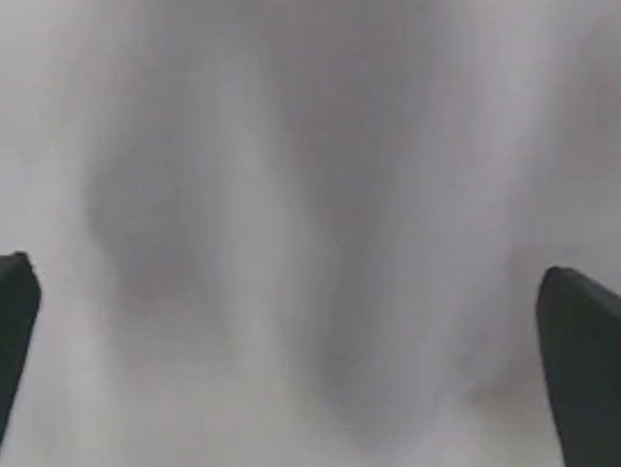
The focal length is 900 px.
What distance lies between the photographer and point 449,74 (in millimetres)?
164

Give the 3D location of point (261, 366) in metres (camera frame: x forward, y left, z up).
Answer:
(0.198, 0.011, -0.029)

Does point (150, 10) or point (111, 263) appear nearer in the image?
point (150, 10)

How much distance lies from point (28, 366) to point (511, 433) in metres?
0.110

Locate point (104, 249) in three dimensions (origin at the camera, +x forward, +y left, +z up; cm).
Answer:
(18.2, 4.1, -0.3)

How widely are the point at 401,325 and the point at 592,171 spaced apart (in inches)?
2.01

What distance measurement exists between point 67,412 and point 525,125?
0.385 ft

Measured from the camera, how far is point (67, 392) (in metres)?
0.201

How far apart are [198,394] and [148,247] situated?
39 mm

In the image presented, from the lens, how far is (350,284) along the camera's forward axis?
0.188 m

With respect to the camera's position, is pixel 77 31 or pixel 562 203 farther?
pixel 562 203

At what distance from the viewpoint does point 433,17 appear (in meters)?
0.159

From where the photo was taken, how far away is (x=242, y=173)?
0.174 meters

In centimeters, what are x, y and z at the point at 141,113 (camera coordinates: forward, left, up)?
(16.7, 3.1, 2.2)

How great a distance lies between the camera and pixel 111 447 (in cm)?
20.9

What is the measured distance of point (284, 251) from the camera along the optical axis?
0.183 metres

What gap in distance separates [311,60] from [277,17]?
1.0cm

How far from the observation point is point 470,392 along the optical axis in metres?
0.204

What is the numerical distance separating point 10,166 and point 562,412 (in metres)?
0.109

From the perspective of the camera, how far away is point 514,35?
161 mm
